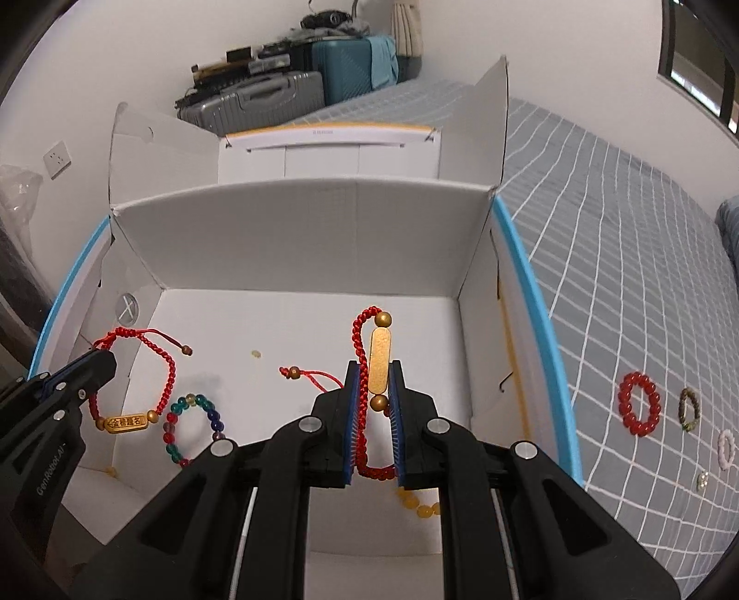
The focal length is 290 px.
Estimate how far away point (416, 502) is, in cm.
15.7
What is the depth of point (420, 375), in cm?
21.6
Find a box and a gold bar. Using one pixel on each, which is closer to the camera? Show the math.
Box: at (250, 246), depth ≈ 21.5 cm
Gold bar: at (381, 336), depth ≈ 12.1 cm
Compare the depths: 12.1 < 21.5
Closer: gold bar
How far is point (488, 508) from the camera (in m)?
0.045
